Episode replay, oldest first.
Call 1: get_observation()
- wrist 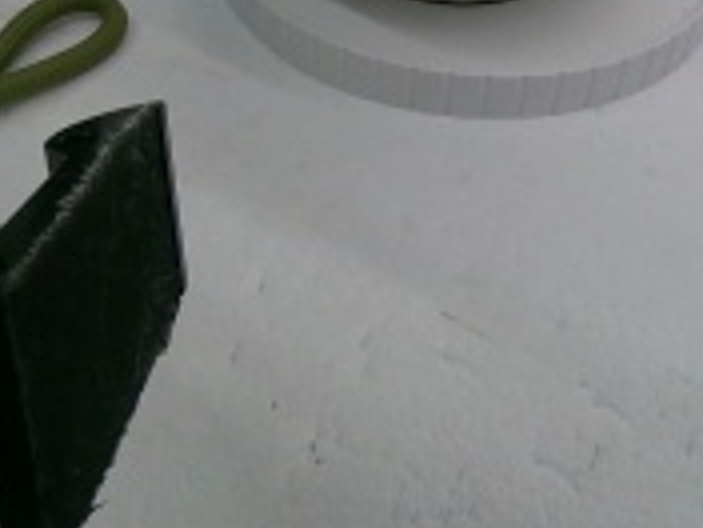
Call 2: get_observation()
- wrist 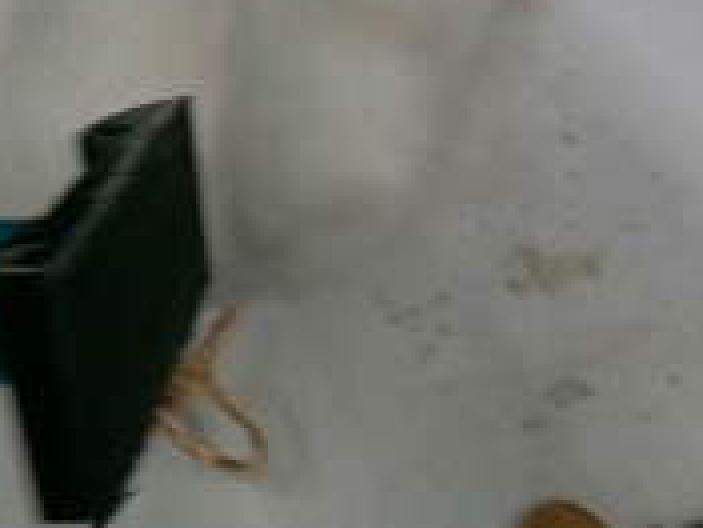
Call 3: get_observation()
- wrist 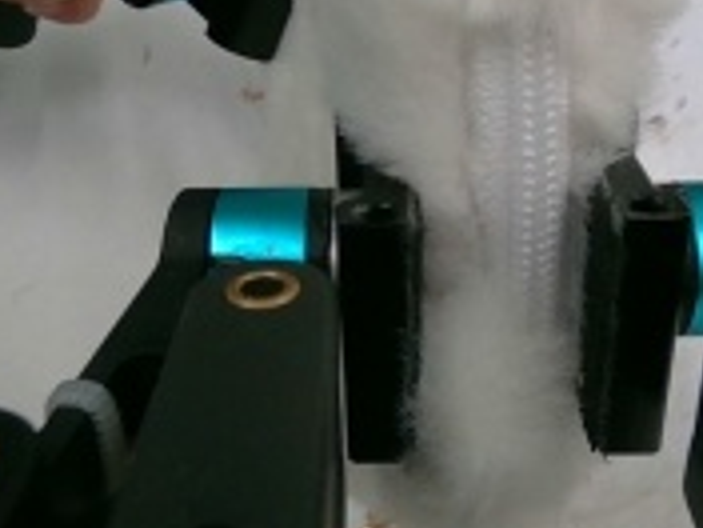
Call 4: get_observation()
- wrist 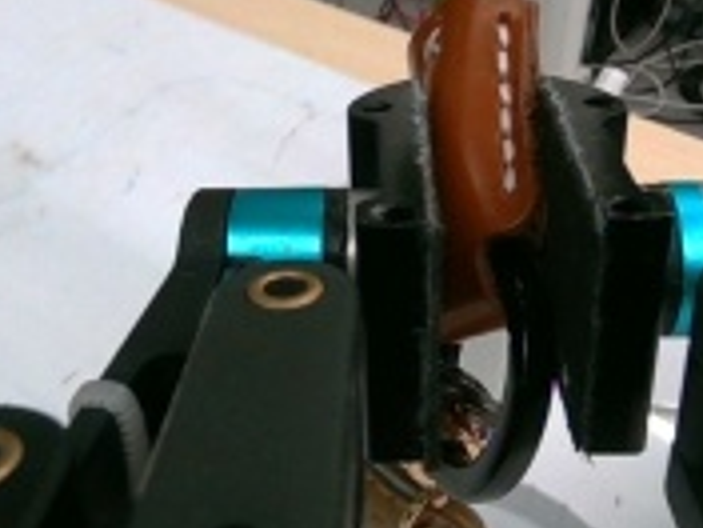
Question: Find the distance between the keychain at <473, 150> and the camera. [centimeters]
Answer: About 10.2cm.

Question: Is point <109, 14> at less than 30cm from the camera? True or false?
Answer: False.

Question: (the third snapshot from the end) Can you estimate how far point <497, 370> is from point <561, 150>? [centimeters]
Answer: About 6.4cm.

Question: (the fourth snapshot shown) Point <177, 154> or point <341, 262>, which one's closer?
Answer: Point <341, 262>.

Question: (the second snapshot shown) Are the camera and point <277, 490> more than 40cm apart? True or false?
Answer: False.

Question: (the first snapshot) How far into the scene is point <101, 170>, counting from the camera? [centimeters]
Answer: About 9.2cm.

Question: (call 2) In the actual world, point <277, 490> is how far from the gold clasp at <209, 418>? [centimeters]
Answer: About 2.3cm.

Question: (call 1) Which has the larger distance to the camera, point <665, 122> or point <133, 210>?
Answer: Point <665, 122>.

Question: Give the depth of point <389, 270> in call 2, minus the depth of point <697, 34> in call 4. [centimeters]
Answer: -134.3cm.

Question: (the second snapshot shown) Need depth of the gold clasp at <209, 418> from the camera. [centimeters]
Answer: About 18.6cm.

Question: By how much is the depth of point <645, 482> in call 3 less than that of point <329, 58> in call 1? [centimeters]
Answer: 5.0cm.

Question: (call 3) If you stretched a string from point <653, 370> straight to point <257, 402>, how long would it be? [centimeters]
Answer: About 4.7cm.

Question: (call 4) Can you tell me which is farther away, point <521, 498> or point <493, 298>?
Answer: Point <521, 498>.

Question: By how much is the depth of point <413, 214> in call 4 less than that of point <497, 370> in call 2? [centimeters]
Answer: 9.2cm.

